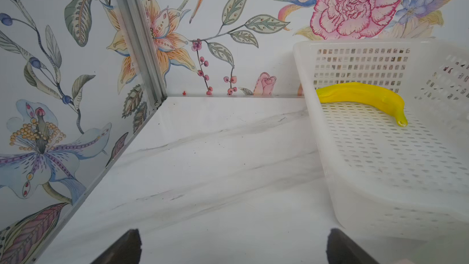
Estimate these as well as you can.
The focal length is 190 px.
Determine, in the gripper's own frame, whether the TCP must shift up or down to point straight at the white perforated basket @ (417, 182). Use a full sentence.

For pointing at the white perforated basket @ (417, 182), the required vertical shift in the gripper's frame is down.

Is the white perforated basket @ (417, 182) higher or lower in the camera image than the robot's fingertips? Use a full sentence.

The white perforated basket @ (417, 182) is higher in the camera image.

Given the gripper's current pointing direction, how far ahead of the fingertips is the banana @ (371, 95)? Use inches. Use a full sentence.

Counting only the direction the gripper points, the banana @ (371, 95) is ahead of the jaw tips by 11.1 inches.

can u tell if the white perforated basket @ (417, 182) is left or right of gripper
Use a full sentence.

Relative to the end effector, the white perforated basket @ (417, 182) falls on the right.

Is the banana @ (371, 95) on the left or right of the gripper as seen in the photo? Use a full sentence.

With the gripper as reference, the banana @ (371, 95) sits to the right.

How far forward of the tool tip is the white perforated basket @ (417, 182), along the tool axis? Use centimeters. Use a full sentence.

Moving straight along its axis, the tool tip reaches the level of the white perforated basket @ (417, 182) after 12.2 centimeters.

